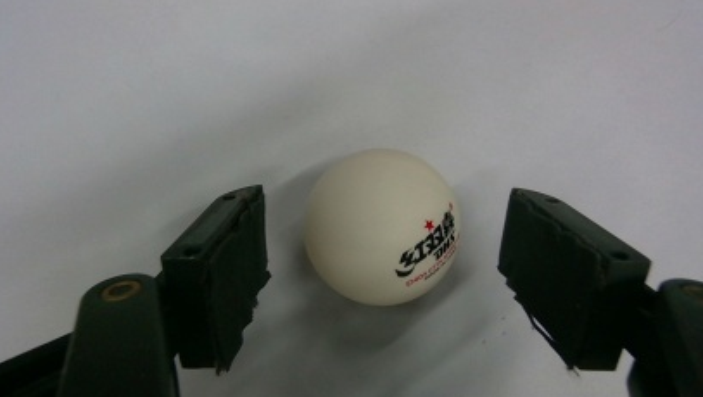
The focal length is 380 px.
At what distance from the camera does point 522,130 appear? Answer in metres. Around 0.128 metres.
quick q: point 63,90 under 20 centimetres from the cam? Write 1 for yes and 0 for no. 1
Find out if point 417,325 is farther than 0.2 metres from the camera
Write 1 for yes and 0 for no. 0
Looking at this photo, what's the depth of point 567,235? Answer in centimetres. Around 7.0 centimetres.
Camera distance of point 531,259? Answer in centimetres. Around 8.2 centimetres.
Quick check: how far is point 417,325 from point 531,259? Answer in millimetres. Around 42 millimetres.
